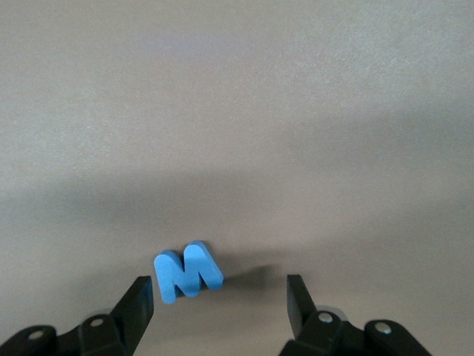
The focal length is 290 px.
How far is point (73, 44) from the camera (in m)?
0.159
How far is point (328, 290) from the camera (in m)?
0.176
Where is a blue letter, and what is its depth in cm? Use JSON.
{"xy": [173, 276], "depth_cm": 16.9}
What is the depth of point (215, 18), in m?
0.154
